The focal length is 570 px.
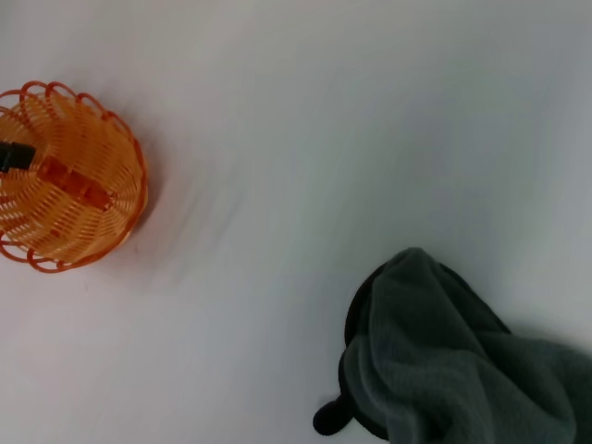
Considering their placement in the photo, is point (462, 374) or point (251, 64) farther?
point (251, 64)

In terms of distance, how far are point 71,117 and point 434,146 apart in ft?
0.817

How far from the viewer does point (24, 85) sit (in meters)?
0.429

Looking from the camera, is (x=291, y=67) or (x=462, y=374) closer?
(x=462, y=374)

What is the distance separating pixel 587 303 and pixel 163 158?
296 millimetres

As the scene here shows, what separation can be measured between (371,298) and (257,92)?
0.162 meters

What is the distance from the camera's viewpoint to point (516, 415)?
1.055 ft

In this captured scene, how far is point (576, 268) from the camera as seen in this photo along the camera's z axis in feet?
1.178

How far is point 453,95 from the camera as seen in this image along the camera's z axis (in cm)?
37.7

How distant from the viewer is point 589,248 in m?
0.358

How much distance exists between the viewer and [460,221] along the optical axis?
372 mm

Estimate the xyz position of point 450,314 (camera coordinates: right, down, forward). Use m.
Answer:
(0.100, 0.058, 0.341)

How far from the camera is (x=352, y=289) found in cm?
38.4

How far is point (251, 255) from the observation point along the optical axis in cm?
39.9

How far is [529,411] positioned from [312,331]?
13.8 cm

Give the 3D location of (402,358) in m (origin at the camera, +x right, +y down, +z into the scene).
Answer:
(0.070, 0.081, 0.330)

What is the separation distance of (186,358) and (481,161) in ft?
0.786

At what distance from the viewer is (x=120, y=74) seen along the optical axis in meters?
0.423

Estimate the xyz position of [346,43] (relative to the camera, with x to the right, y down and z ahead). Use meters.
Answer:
(0.044, -0.118, 0.391)

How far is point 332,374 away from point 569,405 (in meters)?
0.141

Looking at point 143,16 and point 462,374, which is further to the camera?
point 143,16
